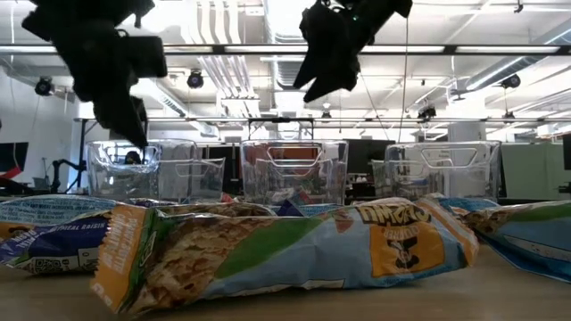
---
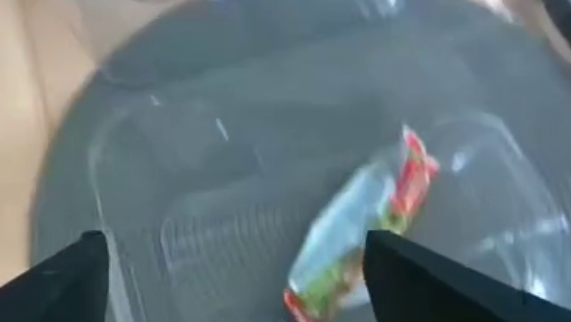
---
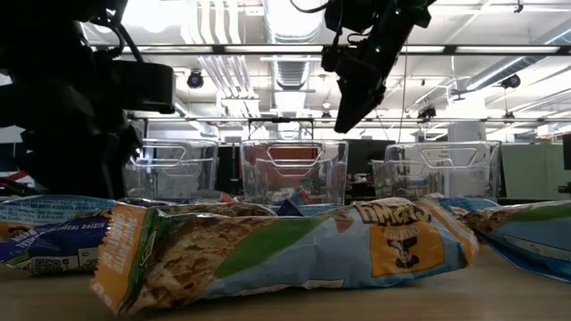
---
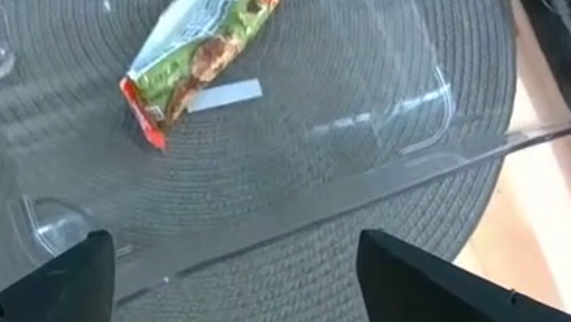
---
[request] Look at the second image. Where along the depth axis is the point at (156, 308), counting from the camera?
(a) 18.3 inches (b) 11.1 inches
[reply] (b) 11.1 inches
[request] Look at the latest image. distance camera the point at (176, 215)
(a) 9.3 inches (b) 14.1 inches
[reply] (a) 9.3 inches
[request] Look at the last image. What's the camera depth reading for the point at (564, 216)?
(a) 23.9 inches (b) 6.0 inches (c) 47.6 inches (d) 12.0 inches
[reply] (d) 12.0 inches
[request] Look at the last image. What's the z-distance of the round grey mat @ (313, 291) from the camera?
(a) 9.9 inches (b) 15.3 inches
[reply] (a) 9.9 inches
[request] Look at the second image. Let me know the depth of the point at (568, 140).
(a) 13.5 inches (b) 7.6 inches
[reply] (a) 13.5 inches
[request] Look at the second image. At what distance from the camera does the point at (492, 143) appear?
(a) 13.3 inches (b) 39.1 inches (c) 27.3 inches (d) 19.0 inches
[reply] (a) 13.3 inches
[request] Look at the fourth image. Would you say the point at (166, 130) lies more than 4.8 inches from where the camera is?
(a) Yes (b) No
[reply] (a) Yes
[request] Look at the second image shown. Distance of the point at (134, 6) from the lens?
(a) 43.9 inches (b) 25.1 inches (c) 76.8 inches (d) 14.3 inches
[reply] (d) 14.3 inches
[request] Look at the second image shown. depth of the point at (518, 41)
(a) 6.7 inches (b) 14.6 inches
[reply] (b) 14.6 inches
